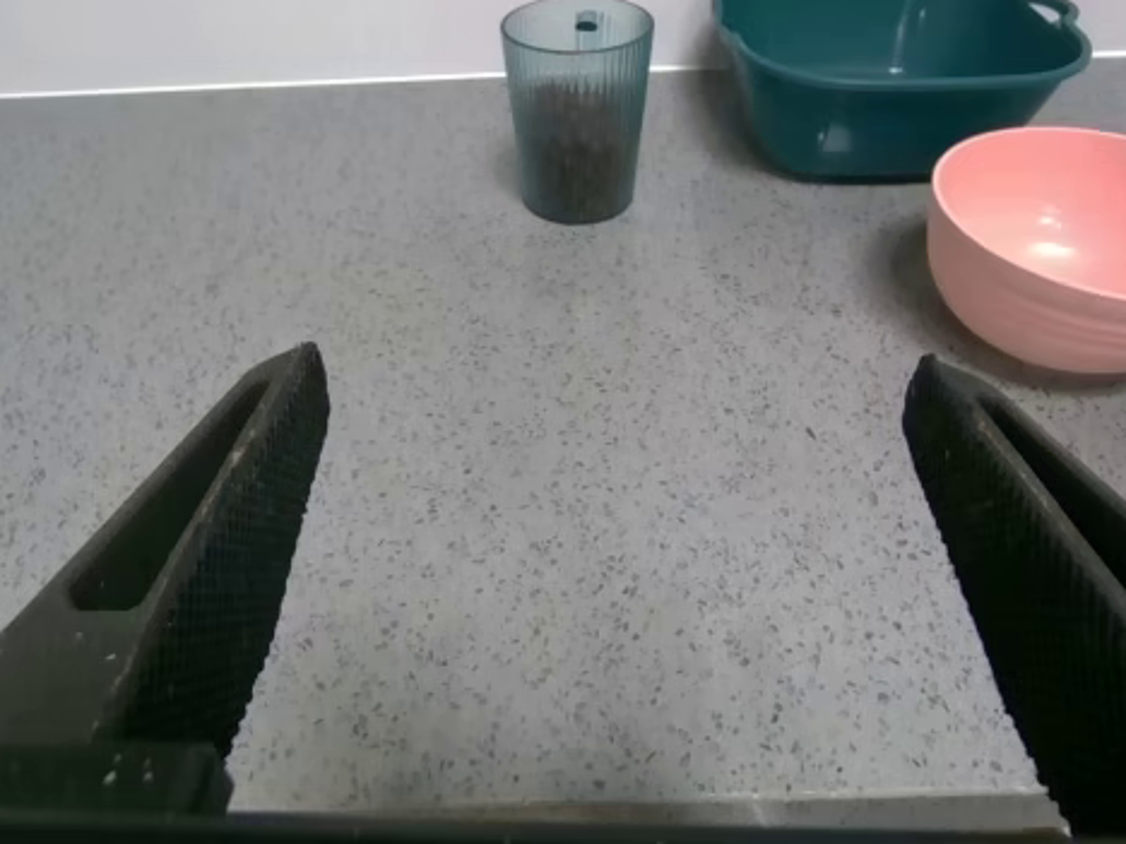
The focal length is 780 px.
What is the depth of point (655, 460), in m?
0.346
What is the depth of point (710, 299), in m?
0.424
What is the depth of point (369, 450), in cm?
35.5
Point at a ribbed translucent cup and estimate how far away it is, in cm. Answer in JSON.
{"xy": [578, 157], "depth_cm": 45.3}
